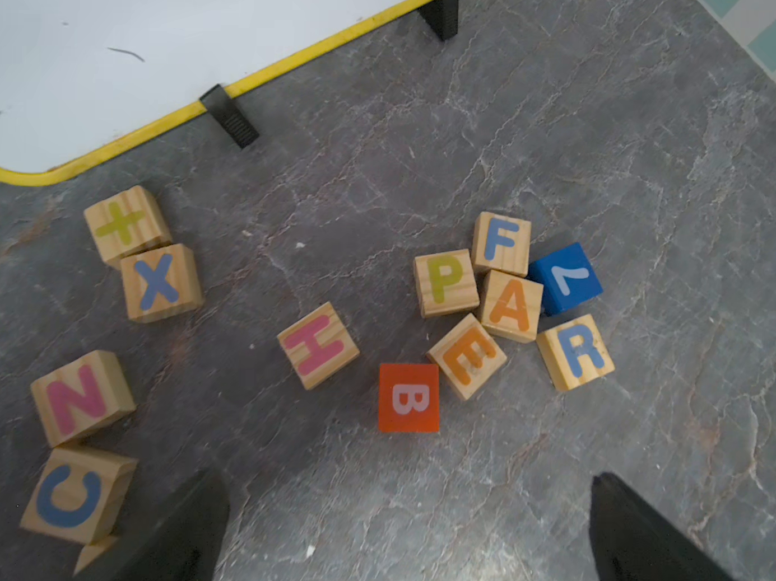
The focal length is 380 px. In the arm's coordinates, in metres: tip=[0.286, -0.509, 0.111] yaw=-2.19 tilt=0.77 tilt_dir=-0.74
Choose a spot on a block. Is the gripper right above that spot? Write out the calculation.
Block: pixel (511, 307)
Where the gripper would land: (383, 449)
Gap right in the image ≈ 0.066 m
Gap up in the image ≈ 0.067 m
Image right, in the arm's axes = (cos(yaw), sin(yaw)) = (cos(-2.19), sin(-2.19)) = (-0.580, -0.814)
Image up, in the arm's axes = (-sin(yaw), cos(yaw)) = (0.814, -0.580)
Move = gap right × image right + gap up × image up = 0.066 × (-0.580, -0.814) + 0.067 × (0.814, -0.580) = (0.016, -0.093) m
New position = tip + move = (0.286, -0.509) + (0.016, -0.093) = (0.302, -0.602) m
Distance to move = √(0.016² + (-0.093)²) = 0.094 m
Lined up (within 0.02 m)? 0.094 ≥ 0.02, so no
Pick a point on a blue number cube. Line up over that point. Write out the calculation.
Blue number cube: pixel (565, 277)
Where the gripper would land: (383, 449)
Gap right in the image ≈ 0.098 m
Gap up in the image ≈ 0.083 m
Image right, in the arm's axes = (cos(yaw), sin(yaw)) = (cos(-2.19), sin(-2.19)) = (-0.580, -0.814)
Image up, in the arm's axes = (-sin(yaw), cos(yaw)) = (0.814, -0.580)
Move = gap right × image right + gap up × image up = 0.098 × (-0.580, -0.814) + 0.083 × (0.814, -0.580) = (0.011, -0.128) m
New position = tip + move = (0.286, -0.509) + (0.011, -0.128) = (0.297, -0.637) m
Distance to move = √(0.011² + (-0.128)²) = 0.128 m
Lined up before moving (within 0.02 m)? 0.128 ≥ 0.02, so no
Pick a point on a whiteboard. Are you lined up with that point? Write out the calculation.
Whiteboard: pixel (38, 43)
Where the gripper would land: (383, 449)
Gap right in the image ≈ -0.145 m
Gap up in the image ≈ 0.151 m
Image right, in the arm's axes = (cos(yaw), sin(yaw)) = (cos(-2.19), sin(-2.19)) = (-0.580, -0.814)
Image up, in the arm's axes = (-sin(yaw), cos(yaw)) = (0.814, -0.580)
Move = gap right × image right + gap up × image up = -0.145 × (-0.580, -0.814) + 0.151 × (0.814, -0.580) = (0.207, 0.030) m
New position = tip + move = (0.286, -0.509) + (0.207, 0.030) = (0.493, -0.479) m
Distance to move = √(0.207² + 0.030²) = 0.209 m
Lined up (within 0.02 m)? 0.209 ≥ 0.02, so no
